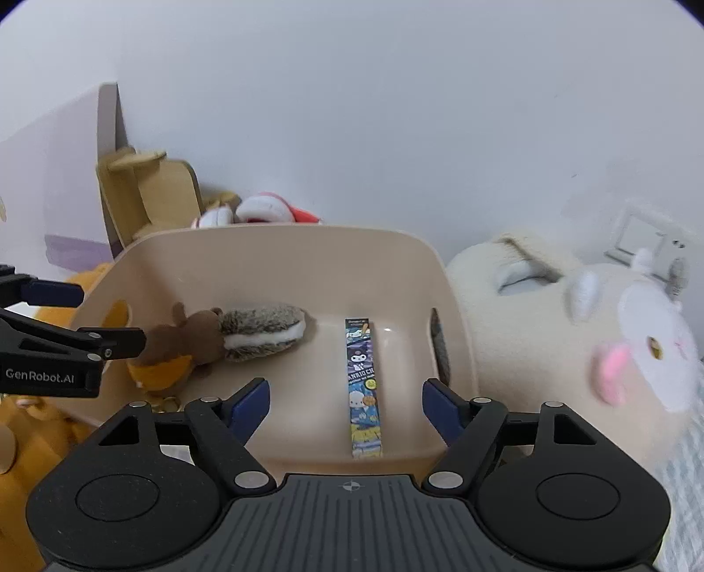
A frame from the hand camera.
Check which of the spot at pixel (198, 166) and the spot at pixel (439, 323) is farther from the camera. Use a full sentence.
Seen from the camera, of the spot at pixel (198, 166) and the spot at pixel (439, 323) the further one is the spot at pixel (198, 166).
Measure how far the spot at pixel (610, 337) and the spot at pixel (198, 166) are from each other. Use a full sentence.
The distance from the spot at pixel (610, 337) to the spot at pixel (198, 166) is 21.6 in.
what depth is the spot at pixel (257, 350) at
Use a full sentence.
As far as I can tell, the spot at pixel (257, 350) is 11.7 in from the camera.
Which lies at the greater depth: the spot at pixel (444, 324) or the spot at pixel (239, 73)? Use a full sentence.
Looking at the spot at pixel (444, 324) and the spot at pixel (239, 73), the one further back is the spot at pixel (239, 73).
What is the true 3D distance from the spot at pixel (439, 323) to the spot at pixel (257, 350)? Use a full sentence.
Going straight from the spot at pixel (439, 323) to the spot at pixel (257, 350) covers 6.5 in.
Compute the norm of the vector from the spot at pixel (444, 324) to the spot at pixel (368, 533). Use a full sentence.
The distance from the spot at pixel (444, 324) to the spot at pixel (368, 533) is 8.0 in.
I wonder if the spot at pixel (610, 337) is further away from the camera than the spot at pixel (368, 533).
yes
